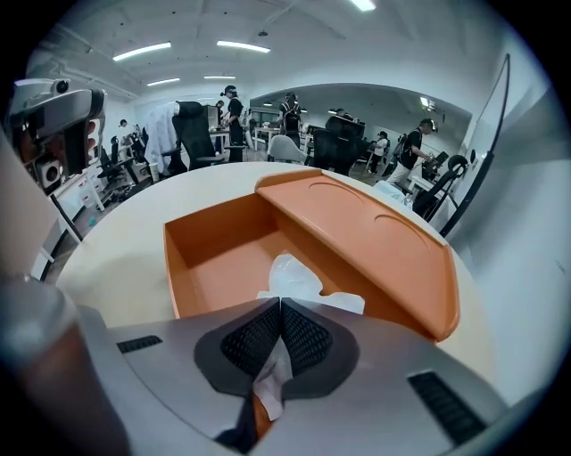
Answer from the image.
Operator: Estimate the real-world distance between the spot at x=177, y=188 and the spot at x=259, y=142.
[1] 919.2 centimeters [2] 551.8 centimeters [3] 1531.4 centimeters [4] 2551.3 centimeters
Robot: 2
Operator: Estimate the real-world distance between the spot at x=392, y=187 and the spot at x=245, y=134.
[1] 154.0 centimeters [2] 221.5 centimeters
Robot: 2
Operator: Estimate the real-world distance between the spot at x=211, y=183 and the spot at x=219, y=183.
[1] 1.3 centimeters [2] 2.4 centimeters
Robot: 2
Operator: How far off is the spot at x=392, y=187 from whoever took this picture?
[1] 34.5 centimeters [2] 89.7 centimeters [3] 21.4 centimeters [4] 55.6 centimeters
Robot: 2
Operator: Which is further into the scene, the spot at x=211, y=183 or the spot at x=245, y=134?
[1] the spot at x=211, y=183 [2] the spot at x=245, y=134
Robot: 2
Operator: How far does the camera sit from the spot at x=293, y=183?
[1] 9.8 centimeters [2] 4.7 centimeters [3] 20.3 centimeters
Robot: 3
Operator: Of the two, the spot at x=219, y=183 and the spot at x=259, y=142, which is closest to the camera?
[1] the spot at x=259, y=142 [2] the spot at x=219, y=183
Robot: 2
